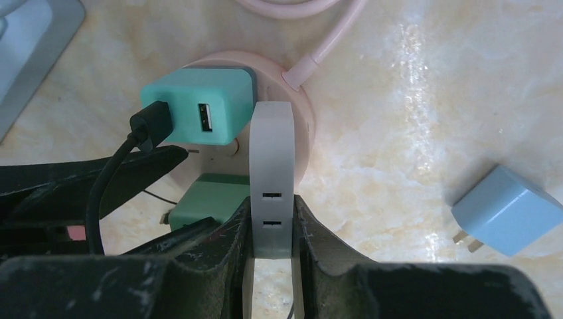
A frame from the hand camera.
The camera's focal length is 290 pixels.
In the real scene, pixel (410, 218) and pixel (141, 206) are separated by twenty-two centimetres, point to point.
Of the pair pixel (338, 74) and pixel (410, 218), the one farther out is pixel (410, 218).
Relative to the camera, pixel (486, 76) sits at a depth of sixteen centimetres.
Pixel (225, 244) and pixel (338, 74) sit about thirteen centimetres from each other.
